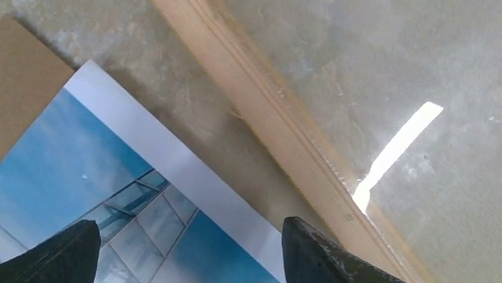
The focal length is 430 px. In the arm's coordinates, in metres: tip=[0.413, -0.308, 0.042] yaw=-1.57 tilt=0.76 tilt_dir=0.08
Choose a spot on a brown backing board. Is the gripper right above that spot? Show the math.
Brown backing board: pixel (13, 77)
Spot straight below the gripper: (196, 216)
Gap right in the image ≈ -0.071 m
Gap up in the image ≈ 0.053 m
Image right, in the arm's axes = (cos(yaw), sin(yaw)) = (cos(-1.57), sin(-1.57)) = (0.001, -1.000)
Image up, in the arm's axes = (-sin(yaw), cos(yaw)) = (1.000, 0.001)
Move = gap right × image right + gap up × image up = -0.071 × (0.001, -1.000) + 0.053 × (1.000, 0.001) = (0.053, 0.071) m
Target = tip + move = (0.413, -0.308) + (0.053, 0.071) = (0.466, -0.237) m
Length of the move = √(0.053² + 0.071²) = 0.089 m
Lined up (within 0.02 m)? 0.089 ≥ 0.02, so no
